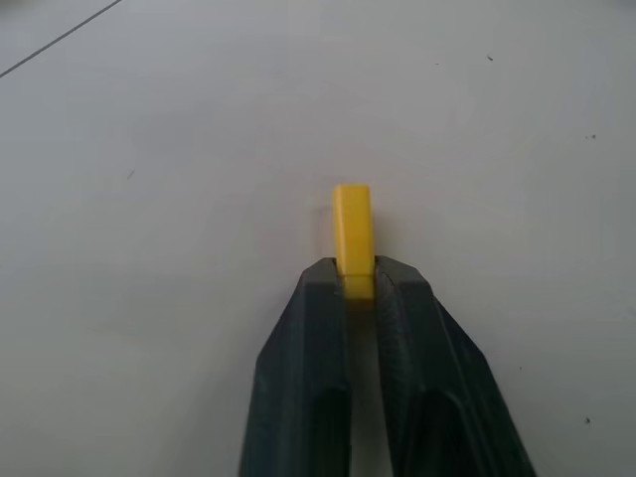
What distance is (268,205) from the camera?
11.1 cm

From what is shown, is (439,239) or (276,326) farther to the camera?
(439,239)

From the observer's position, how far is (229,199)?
0.112m

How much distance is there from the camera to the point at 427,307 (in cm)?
7.1

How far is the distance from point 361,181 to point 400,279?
0.148 ft

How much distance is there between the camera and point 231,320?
0.093 meters

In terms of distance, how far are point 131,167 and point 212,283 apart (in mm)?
48

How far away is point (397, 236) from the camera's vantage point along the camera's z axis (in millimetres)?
105

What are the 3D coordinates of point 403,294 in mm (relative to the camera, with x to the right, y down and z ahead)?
(16, 10, 73)

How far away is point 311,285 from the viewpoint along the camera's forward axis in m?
0.076

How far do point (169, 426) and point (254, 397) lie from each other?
0.102ft

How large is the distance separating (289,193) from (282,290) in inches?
1.21

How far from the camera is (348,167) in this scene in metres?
0.118

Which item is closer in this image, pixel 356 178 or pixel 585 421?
pixel 585 421

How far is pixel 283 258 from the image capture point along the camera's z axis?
0.101 m

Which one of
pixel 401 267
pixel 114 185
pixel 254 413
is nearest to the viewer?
pixel 254 413

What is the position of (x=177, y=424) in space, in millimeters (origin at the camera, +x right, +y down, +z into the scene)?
(-29, 39, 81)

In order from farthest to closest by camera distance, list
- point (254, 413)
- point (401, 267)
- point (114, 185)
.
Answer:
point (114, 185)
point (401, 267)
point (254, 413)

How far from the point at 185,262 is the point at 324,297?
4.7 cm

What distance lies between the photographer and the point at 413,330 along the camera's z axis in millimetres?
67

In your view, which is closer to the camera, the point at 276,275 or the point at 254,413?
the point at 254,413

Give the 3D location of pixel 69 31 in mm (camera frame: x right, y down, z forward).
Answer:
(-96, -81, 150)

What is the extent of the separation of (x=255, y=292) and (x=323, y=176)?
4.1cm
